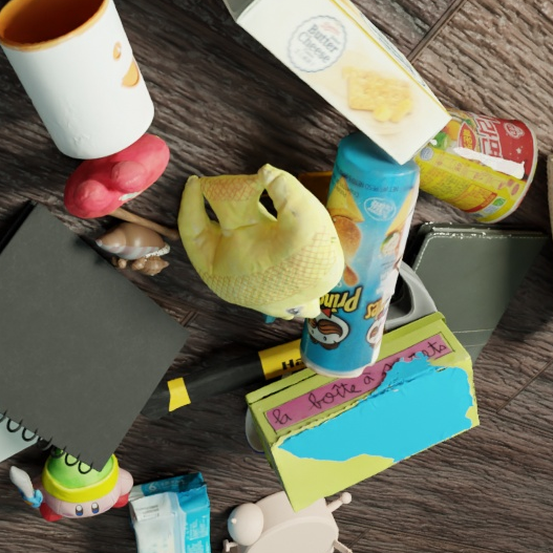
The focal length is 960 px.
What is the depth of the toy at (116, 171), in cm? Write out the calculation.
Edges: (66, 208), (165, 142)
True size ≈ 9.2 cm
Size in pixels = sqrt((165 - 66)^2 + (208 - 142)^2) = 119 px
Depth = focal length * true size / size in pixels = 960 * 9.2 / 119 = 74.2 cm
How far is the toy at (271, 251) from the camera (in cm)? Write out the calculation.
Edges: (181, 241), (339, 241)
True size ≈ 13.6 cm
Size in pixels = 339 - 181 = 158 px
Depth = focal length * true size / size in pixels = 960 * 13.6 / 158 = 82.6 cm
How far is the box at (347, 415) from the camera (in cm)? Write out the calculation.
Edges: (264, 453), (471, 359)
True size ≈ 23.1 cm
Size in pixels = sqrt((471 - 264)^2 + (453 - 359)^2) = 227 px
Depth = focal length * true size / size in pixels = 960 * 23.1 / 227 = 97.7 cm
